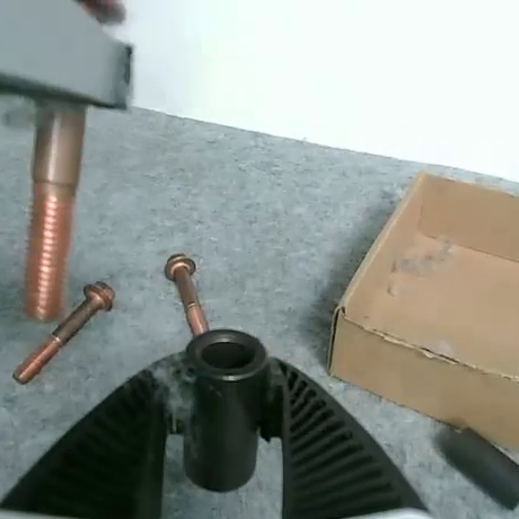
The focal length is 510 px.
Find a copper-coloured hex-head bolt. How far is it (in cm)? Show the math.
Location: (98, 293)
Edge pixels: (15, 380), (109, 286)
Apparent size = sqrt((109 - 15)^2 + (380 - 286)^2) = 133 px
True size ≈ 7.5 cm
Distance from the camera = focal length * true size / apparent size = 510 * 7.5 / 133 = 28.8 cm
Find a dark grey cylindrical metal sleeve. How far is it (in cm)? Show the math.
Location: (472, 454)
Edge pixels: (472, 480), (497, 447)
Apparent size = sqrt((497 - 472)^2 + (480 - 447)^2) = 41 px
True size ≈ 1.8 cm
Distance from the camera = focal length * true size / apparent size = 510 * 1.8 / 41 = 22.4 cm
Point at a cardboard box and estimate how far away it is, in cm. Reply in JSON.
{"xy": [459, 299], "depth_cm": 32.4}
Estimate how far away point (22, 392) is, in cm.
27.4
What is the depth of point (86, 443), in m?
0.091
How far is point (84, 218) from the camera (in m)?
0.403
